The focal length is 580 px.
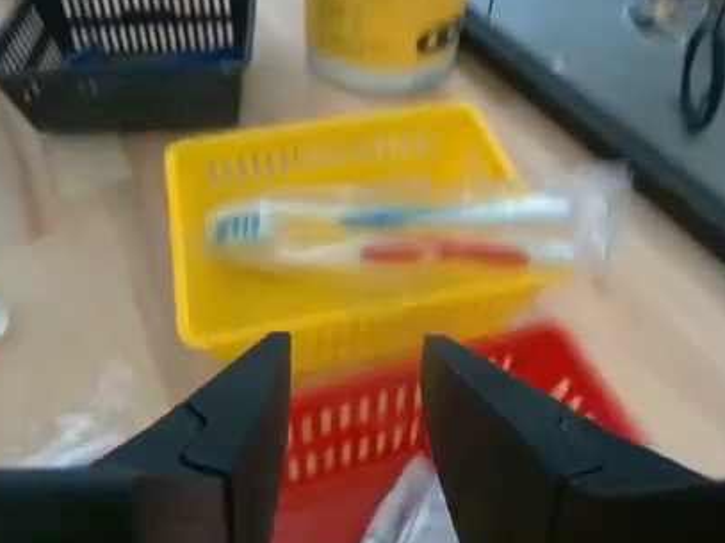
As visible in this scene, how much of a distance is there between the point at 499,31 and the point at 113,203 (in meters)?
0.283

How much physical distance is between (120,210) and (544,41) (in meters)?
1.983

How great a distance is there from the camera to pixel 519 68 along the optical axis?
15.11 inches

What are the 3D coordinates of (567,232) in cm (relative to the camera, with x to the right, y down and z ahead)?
(7.3, -1.4, 21.5)

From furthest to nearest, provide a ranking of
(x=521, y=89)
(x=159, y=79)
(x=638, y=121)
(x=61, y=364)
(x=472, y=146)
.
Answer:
(x=638, y=121)
(x=521, y=89)
(x=159, y=79)
(x=472, y=146)
(x=61, y=364)

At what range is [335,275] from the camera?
270mm

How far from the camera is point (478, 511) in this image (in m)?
0.082

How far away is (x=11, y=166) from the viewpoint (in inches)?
12.96

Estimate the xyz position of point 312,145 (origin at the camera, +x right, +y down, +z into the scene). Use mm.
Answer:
(-25, -62, 281)

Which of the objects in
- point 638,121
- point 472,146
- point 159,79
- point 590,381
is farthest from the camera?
point 638,121

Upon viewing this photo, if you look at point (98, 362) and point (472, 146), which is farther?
point (472, 146)

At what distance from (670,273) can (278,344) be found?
26.7cm

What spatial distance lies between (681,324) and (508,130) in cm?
15.2

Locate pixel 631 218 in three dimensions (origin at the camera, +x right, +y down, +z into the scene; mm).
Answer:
(145, -29, 326)

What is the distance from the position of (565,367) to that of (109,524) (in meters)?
0.197

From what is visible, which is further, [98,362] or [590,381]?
[98,362]

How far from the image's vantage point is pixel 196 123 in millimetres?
350

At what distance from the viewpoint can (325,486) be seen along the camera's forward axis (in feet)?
0.734

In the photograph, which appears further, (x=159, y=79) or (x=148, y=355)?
(x=159, y=79)

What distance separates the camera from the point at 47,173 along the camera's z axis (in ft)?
1.071

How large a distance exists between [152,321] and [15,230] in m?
0.104

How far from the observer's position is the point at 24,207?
30.9 cm

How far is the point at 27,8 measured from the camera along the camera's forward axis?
35.0 cm
